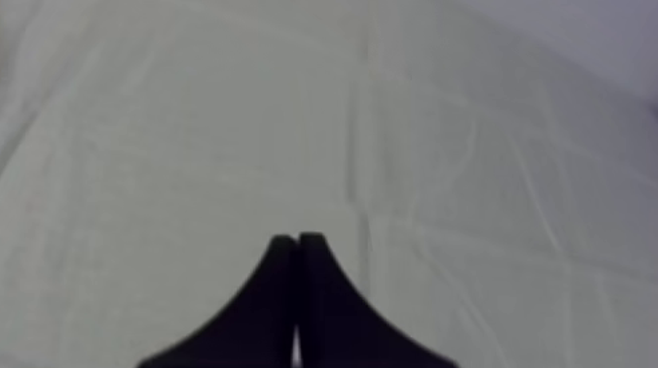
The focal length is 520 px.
1. I'd like the distance from the camera to pixel (48,50). Give it in centimeters. Digits only.
36.6
2. Assess if pixel (111,245) is at a larger distance from the camera than pixel (107,83).
no
3. From where this photo was taken, how far away is pixel (12,131) (centimeters)? Digits only.
30.9
4. I need to know which of pixel (379,26) and pixel (260,348) is farther from the camera.
pixel (379,26)
5. 100 centimeters: is pixel (500,44) farther than that from the camera?
no
